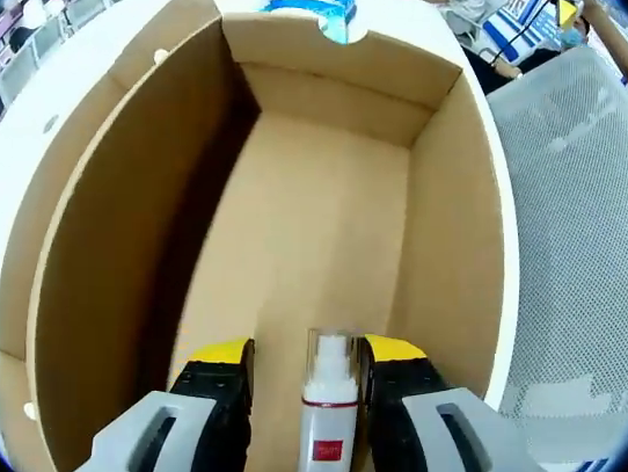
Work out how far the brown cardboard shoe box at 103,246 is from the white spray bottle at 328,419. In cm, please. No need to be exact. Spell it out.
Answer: Twelve centimetres.
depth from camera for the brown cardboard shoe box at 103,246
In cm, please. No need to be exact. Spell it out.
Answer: Eight centimetres.
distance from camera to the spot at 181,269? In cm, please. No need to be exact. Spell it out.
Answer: Thirteen centimetres.
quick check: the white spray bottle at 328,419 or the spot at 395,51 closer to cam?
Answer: The white spray bottle at 328,419.
